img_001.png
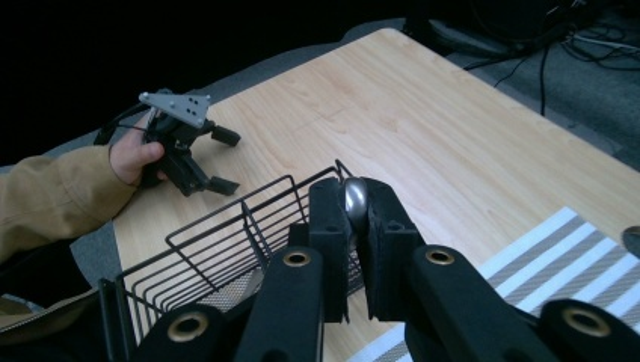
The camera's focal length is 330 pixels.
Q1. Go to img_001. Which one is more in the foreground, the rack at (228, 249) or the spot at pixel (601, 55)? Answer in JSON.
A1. {"value": "rack at (228, 249)"}

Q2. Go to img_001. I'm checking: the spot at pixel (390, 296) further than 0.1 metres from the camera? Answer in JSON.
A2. {"value": false}

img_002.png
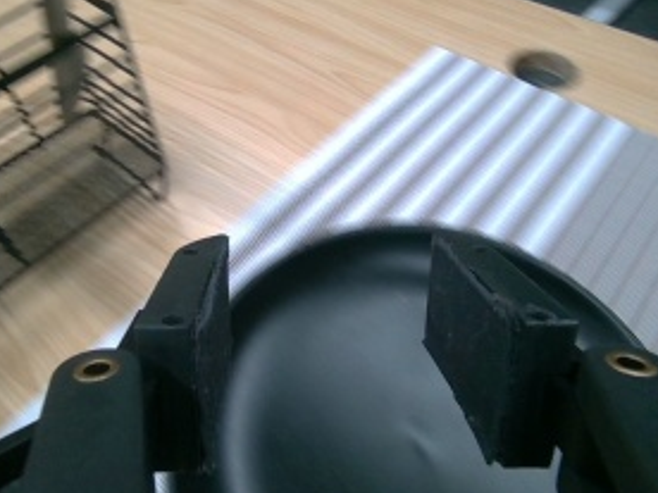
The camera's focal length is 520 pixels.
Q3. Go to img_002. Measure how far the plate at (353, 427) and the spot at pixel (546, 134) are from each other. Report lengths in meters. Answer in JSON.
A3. {"value_m": 0.24}

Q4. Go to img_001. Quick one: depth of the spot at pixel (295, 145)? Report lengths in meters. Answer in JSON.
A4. {"value_m": 0.50}

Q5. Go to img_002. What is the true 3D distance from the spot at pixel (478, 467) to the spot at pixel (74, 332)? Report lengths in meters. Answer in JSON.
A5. {"value_m": 0.21}

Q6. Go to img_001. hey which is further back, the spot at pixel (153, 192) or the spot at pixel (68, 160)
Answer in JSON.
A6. {"value": "spot at pixel (153, 192)"}

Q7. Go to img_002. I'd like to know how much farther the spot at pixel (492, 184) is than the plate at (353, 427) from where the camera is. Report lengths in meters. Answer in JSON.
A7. {"value_m": 0.10}

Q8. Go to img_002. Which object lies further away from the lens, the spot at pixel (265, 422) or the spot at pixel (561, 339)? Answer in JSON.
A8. {"value": "spot at pixel (265, 422)"}

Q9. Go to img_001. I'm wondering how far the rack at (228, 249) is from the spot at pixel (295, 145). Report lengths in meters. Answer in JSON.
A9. {"value_m": 0.18}

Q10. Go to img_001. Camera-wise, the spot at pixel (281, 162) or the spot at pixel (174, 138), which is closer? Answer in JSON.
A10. {"value": "spot at pixel (174, 138)"}

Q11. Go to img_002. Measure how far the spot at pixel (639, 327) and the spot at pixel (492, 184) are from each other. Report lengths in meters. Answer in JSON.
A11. {"value_m": 0.11}

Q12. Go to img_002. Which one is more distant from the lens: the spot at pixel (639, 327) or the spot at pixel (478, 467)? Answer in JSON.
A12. {"value": "spot at pixel (639, 327)"}

